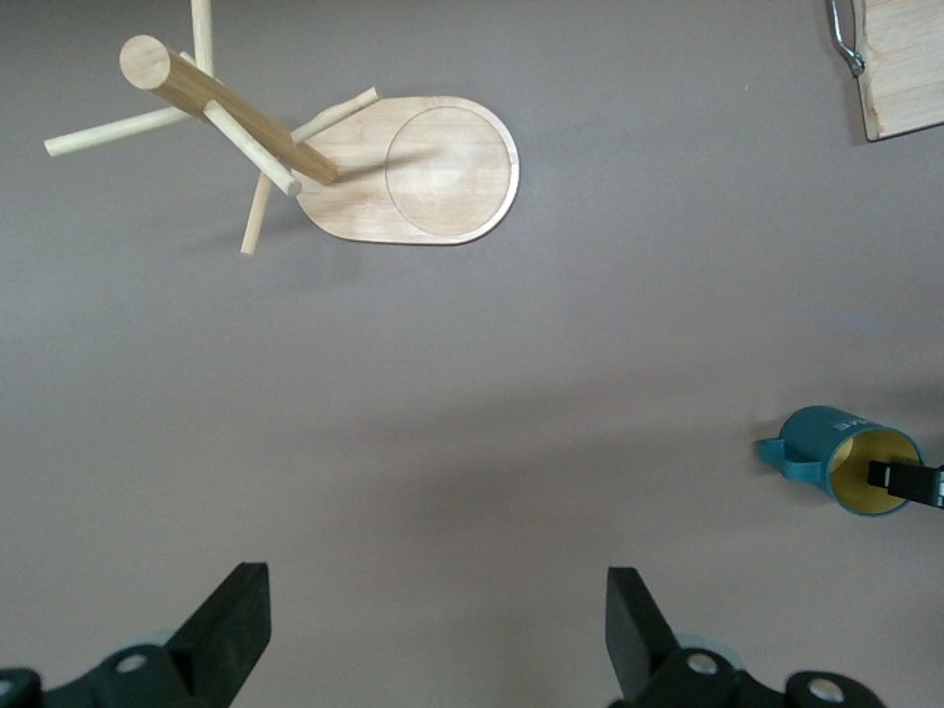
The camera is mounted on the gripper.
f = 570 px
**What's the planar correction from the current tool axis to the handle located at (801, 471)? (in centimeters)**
right by 29.5 cm, then down by 6.4 cm

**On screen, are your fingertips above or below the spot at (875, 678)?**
above

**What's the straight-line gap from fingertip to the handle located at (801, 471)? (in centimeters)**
44.8 cm

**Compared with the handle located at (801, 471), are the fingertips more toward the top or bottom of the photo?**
bottom

